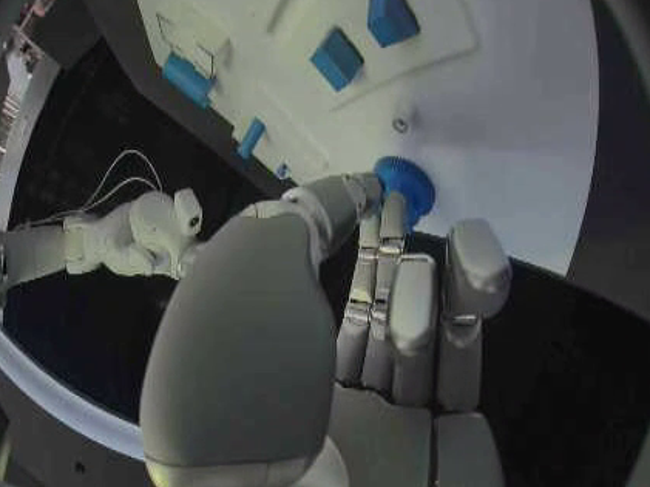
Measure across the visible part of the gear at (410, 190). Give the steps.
True size: about 5.5 cm
Opposite edges: (392, 156), (424, 216)
Size in pixels = sqrt((424 - 392)^2 + (216 - 156)^2) = 68 px
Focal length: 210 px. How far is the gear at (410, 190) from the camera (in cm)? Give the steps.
Distance from the camera = focal length * true size / size in pixels = 210 * 5.5 / 68 = 17.0 cm
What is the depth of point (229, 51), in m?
0.138
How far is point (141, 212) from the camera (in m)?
0.262
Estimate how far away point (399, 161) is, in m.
0.149
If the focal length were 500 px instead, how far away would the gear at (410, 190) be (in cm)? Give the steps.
Distance from the camera = focal length * true size / size in pixels = 500 * 5.5 / 68 = 40.4 cm
